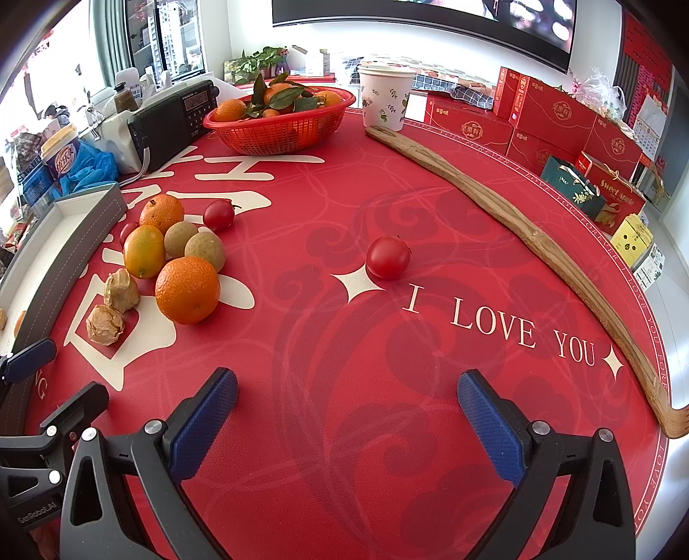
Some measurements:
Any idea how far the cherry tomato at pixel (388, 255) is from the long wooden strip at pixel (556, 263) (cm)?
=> Roughly 13.2 cm.
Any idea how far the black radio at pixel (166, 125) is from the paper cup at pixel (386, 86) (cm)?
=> Roughly 27.7 cm.
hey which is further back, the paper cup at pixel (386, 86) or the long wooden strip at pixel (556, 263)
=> Probably the paper cup.
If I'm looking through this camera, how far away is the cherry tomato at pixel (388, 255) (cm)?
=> Approximately 13.5 cm.
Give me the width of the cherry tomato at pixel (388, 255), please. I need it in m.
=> 0.022 m, roughly.
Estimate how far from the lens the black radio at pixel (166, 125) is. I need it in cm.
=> Approximately 22.9 cm.
